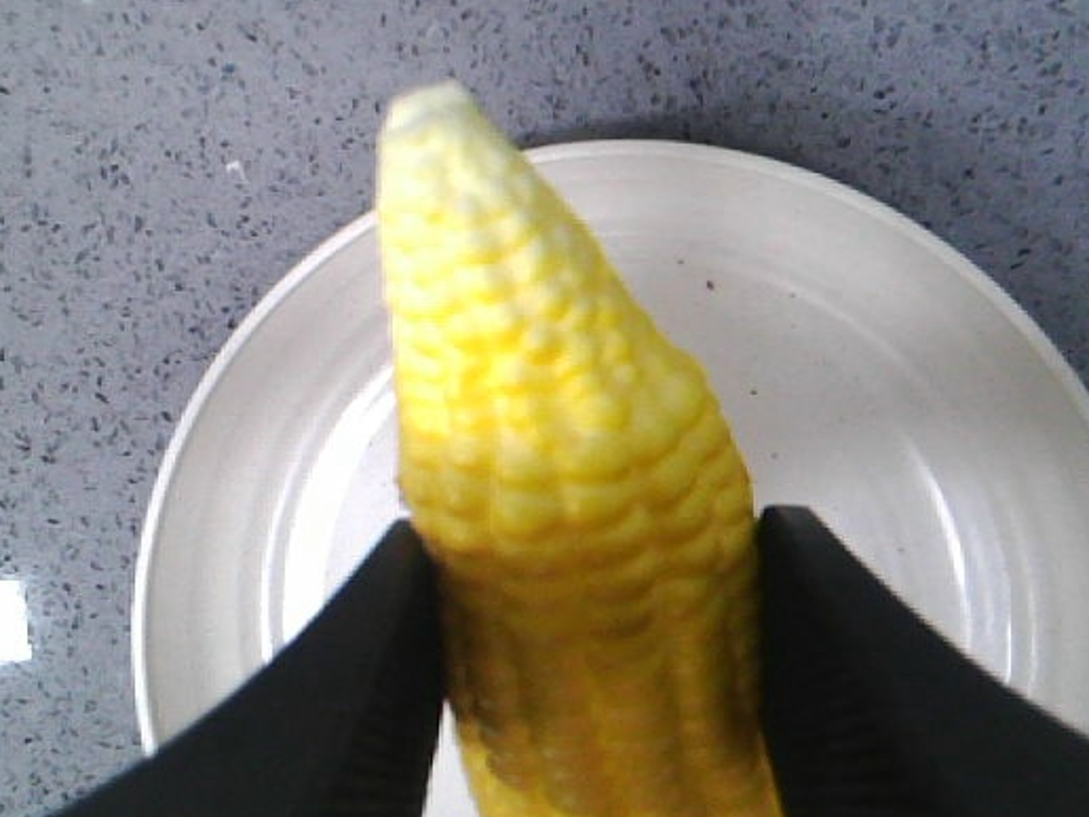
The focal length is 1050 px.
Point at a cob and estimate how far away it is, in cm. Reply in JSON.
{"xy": [572, 476], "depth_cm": 9.8}
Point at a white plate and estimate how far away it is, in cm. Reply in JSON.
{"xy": [898, 402], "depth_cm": 20.9}
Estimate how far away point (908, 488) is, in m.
0.211
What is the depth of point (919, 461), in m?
0.210
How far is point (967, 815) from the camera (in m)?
0.064
